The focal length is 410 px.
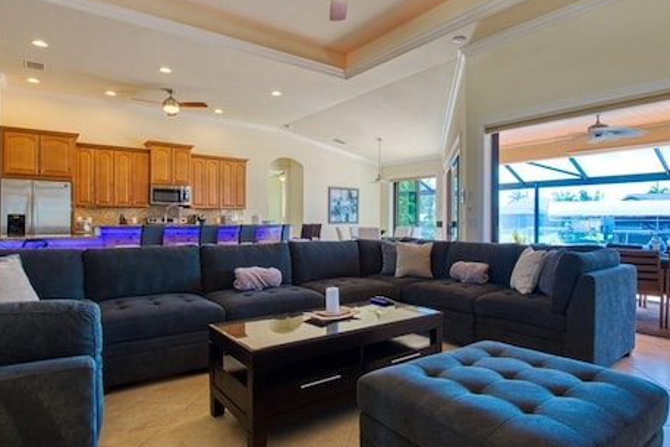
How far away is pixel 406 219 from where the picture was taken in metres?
11.2

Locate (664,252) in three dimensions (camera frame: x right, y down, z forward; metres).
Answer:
(4.01, 0.36, 4.60)

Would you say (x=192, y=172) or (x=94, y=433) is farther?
(x=192, y=172)

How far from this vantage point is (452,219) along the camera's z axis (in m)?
8.21

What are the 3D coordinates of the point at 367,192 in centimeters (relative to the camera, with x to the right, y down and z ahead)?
(93, -85, 1120)

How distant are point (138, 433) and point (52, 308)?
1.19m

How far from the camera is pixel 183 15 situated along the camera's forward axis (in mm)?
4569

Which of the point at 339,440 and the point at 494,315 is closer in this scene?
the point at 339,440

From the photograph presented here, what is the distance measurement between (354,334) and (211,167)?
6.78m

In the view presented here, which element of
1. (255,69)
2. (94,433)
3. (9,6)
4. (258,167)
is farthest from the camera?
(258,167)

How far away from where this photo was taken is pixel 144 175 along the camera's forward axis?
768 cm

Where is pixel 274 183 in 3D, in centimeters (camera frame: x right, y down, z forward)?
(-170, -116, 1212)

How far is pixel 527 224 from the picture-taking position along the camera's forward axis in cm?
827

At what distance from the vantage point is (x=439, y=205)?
9.72 m

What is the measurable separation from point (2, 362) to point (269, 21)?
4.47 m

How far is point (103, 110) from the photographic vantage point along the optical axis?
293 inches

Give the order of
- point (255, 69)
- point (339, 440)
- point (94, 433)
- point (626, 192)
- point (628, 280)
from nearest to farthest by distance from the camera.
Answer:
point (94, 433) → point (339, 440) → point (628, 280) → point (255, 69) → point (626, 192)

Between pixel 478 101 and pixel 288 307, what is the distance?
348 centimetres

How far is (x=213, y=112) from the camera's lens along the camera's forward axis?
8012 mm

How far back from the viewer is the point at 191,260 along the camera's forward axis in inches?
146

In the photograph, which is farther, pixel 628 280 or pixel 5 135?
pixel 5 135

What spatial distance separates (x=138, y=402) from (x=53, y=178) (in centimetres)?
544

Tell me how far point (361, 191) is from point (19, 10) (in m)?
7.89
